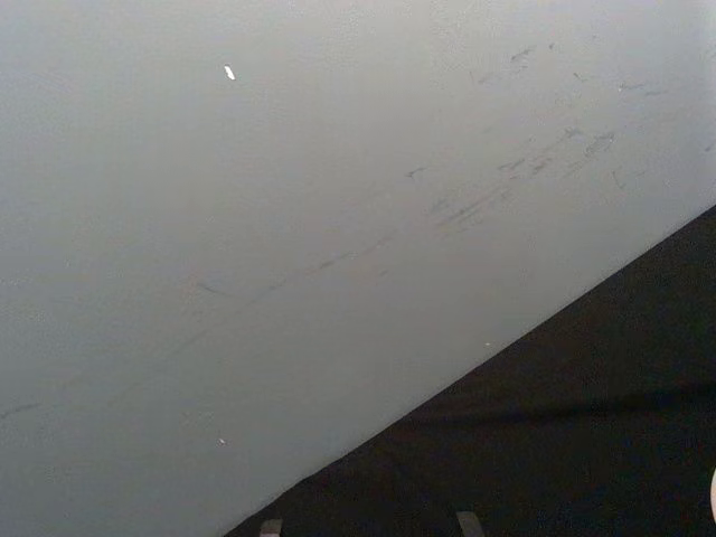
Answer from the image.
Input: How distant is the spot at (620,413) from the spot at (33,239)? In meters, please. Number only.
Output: 0.440
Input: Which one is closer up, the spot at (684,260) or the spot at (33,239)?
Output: spot at (33,239)
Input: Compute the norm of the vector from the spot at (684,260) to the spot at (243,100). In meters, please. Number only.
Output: 0.394
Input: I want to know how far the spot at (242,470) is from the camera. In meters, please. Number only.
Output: 0.369
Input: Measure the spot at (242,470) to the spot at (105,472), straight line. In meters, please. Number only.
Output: 0.103
